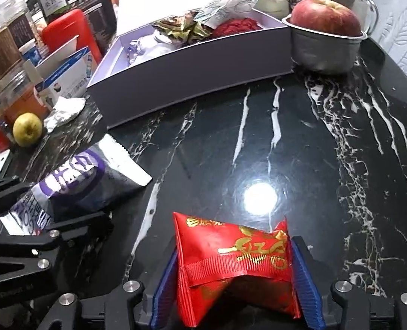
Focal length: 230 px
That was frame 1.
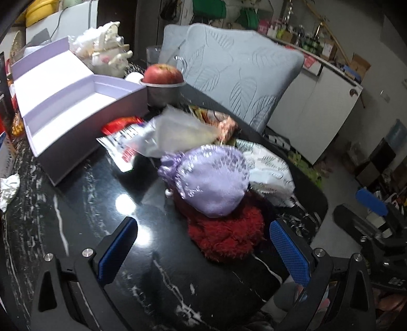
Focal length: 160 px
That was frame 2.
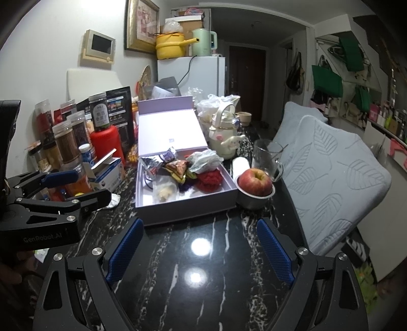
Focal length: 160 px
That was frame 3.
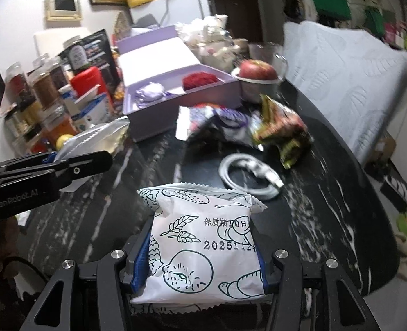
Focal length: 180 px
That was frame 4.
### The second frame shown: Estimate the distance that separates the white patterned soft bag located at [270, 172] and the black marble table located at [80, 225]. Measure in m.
approx. 0.225 m

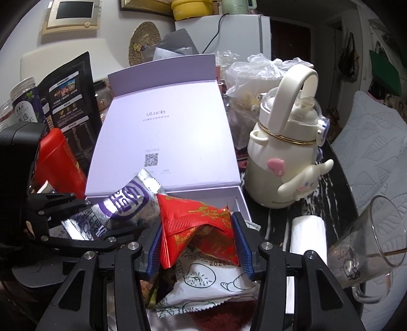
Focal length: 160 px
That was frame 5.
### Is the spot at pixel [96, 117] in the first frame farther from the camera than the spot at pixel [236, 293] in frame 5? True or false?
true

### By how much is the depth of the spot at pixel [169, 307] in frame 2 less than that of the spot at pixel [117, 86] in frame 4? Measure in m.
0.415 m

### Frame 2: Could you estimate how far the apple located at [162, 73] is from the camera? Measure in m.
approx. 0.246 m

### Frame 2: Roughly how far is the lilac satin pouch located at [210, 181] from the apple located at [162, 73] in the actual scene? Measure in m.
approx. 0.231 m

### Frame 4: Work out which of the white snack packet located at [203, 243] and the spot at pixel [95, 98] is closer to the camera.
the white snack packet located at [203, 243]

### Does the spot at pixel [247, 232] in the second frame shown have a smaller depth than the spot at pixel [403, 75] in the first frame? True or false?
true

